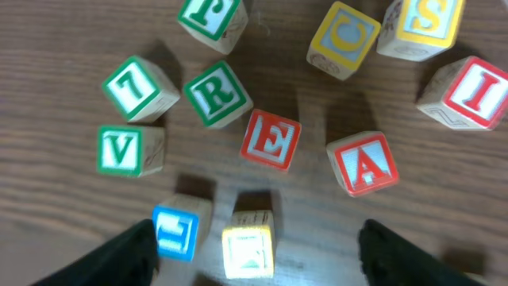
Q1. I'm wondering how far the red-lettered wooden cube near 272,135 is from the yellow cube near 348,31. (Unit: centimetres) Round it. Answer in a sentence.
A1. In the real scene, the yellow cube near 348,31 and the red-lettered wooden cube near 272,135 are separated by 7 cm, point to point.

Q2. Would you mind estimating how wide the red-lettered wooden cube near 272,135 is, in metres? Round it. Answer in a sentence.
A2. The breadth of the red-lettered wooden cube near 272,135 is about 0.03 m.

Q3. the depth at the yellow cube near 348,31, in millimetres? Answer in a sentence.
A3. Relative to the camera, the yellow cube near 348,31 sits at a depth of 142 mm.

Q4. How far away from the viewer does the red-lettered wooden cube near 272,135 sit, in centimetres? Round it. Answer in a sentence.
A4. The red-lettered wooden cube near 272,135 is at a depth of 15 cm.

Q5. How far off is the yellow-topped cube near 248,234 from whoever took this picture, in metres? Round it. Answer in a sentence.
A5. In camera coordinates, the yellow-topped cube near 248,234 has a depth of 0.15 m.

